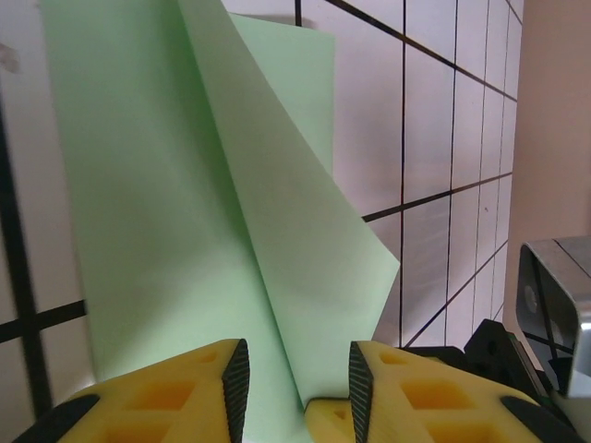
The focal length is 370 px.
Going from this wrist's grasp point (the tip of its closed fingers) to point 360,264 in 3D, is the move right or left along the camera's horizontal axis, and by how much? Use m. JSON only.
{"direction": "right", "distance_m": 0.025}

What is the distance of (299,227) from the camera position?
134 mm

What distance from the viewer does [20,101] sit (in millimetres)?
75

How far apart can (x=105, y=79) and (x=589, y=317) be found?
152mm

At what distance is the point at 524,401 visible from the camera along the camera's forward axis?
0.202ft

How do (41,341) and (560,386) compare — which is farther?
(560,386)

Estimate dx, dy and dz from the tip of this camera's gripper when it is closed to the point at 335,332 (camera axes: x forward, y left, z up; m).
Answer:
(0.059, -0.016, -0.011)

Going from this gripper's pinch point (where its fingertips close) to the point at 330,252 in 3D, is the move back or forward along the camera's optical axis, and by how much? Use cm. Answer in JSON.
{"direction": "forward", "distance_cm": 4.6}

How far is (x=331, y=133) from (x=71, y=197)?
110 millimetres

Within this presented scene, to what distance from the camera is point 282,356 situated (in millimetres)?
150

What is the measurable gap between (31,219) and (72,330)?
2.8 cm

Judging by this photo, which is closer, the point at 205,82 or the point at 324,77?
the point at 205,82

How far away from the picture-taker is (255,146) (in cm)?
11.9

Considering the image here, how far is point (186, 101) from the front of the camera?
10.5 cm

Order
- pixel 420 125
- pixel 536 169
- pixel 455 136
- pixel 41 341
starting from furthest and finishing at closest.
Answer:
1. pixel 536 169
2. pixel 455 136
3. pixel 420 125
4. pixel 41 341

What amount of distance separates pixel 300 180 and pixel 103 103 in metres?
0.065

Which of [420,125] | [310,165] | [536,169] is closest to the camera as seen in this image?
[310,165]

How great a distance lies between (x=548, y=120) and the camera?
21.84 inches

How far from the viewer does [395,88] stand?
0.686ft

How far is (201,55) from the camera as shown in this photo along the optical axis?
104mm

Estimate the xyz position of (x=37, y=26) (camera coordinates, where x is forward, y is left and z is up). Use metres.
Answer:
(0.076, 0.054, 0.042)

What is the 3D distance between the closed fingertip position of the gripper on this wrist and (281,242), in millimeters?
48

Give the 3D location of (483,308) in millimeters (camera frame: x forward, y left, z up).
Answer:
(449, -235, -105)

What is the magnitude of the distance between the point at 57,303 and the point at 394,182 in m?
0.183

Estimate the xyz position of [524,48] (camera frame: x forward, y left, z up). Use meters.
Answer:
(0.553, -0.354, 0.268)

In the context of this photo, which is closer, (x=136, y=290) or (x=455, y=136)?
(x=136, y=290)

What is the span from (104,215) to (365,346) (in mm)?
71
